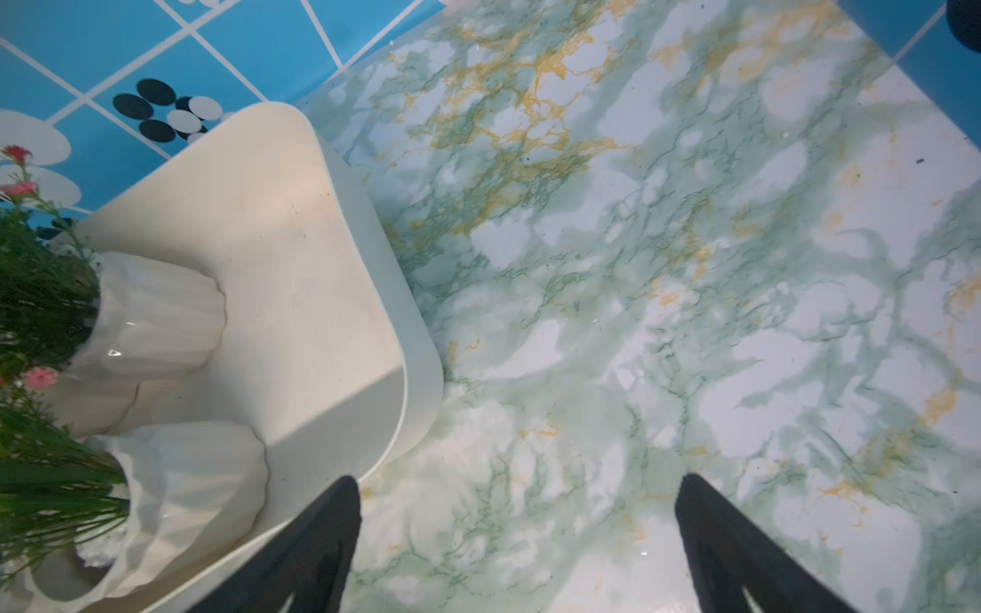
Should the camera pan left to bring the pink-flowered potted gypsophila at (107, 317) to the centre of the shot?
Yes.

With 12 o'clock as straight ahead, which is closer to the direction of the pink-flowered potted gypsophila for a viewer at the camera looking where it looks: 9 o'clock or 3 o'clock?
9 o'clock.

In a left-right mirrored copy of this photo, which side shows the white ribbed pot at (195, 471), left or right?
Right.

